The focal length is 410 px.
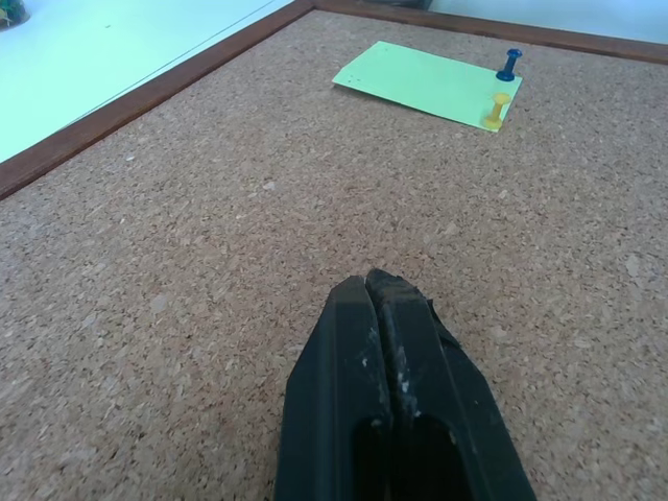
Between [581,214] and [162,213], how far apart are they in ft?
0.44

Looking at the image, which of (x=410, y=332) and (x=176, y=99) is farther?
(x=176, y=99)

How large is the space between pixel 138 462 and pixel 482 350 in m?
0.08

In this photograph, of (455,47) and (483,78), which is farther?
(455,47)

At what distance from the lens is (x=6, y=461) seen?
0.274ft

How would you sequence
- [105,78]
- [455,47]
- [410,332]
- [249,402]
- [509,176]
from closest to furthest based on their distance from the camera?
[410,332], [249,402], [509,176], [455,47], [105,78]

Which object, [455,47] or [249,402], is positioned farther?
[455,47]

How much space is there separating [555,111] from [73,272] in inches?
7.34

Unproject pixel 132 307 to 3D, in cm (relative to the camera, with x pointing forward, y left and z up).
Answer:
(10.9, 5.4, -1.4)

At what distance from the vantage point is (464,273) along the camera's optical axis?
0.11 meters

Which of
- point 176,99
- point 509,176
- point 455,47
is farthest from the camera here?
point 455,47

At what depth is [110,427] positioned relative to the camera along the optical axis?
0.09 m

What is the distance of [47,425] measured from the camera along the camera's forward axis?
0.09m

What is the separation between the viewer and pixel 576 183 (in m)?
0.14

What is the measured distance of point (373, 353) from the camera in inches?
2.60

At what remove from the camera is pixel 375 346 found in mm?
68

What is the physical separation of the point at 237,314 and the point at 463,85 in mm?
146

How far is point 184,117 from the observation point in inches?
6.85

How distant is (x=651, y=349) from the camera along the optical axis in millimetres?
96

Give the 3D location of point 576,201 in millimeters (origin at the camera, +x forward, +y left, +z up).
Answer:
(131, -78, 17)

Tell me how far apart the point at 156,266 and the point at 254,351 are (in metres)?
0.04

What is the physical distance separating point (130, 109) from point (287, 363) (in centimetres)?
14.5

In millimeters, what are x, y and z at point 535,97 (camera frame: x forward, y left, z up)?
(175, -87, 68)
